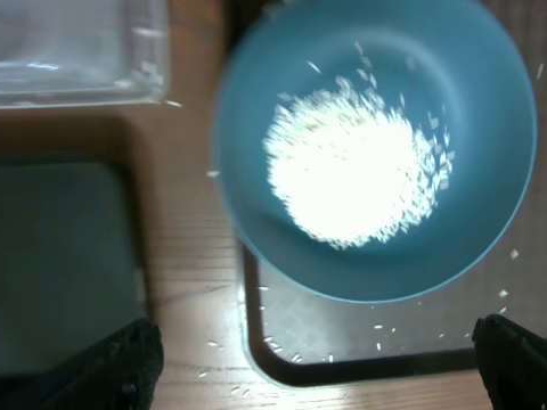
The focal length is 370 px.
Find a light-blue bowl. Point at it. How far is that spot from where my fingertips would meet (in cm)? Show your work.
Where the fingertips would meet: at (311, 336), depth ≈ 9.5 cm
Light-blue bowl: at (441, 50), depth ≈ 25.3 cm
Ahead = object depth - fingertip depth = 25.3 - 9.5 = 15.8 cm
Right of the fingertips ≈ 8.8 cm
Down from the fingertips ≈ -14.1 cm
Straight-line distance = sqrt(ahead^2 + right^2 + down^2) = sqrt(15.8^2 + 8.8^2 + (-14.1)^2) = 22.9 cm
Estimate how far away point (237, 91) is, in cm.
22.6
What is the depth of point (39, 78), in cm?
24.3
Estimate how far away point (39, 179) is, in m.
0.25
